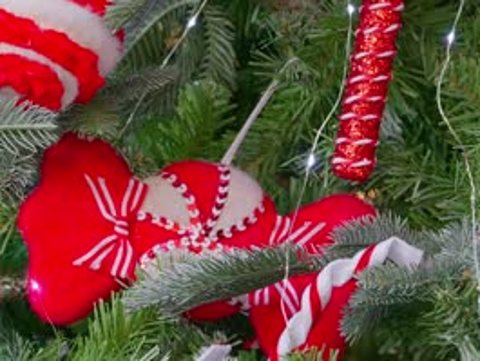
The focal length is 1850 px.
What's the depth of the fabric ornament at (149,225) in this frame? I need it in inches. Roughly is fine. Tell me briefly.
The fabric ornament at (149,225) is at a depth of 40 in.
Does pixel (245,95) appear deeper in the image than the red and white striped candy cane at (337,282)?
yes
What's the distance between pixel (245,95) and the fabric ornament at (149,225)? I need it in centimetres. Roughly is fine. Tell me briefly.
The fabric ornament at (149,225) lies at a distance from pixel (245,95) of about 21 cm.
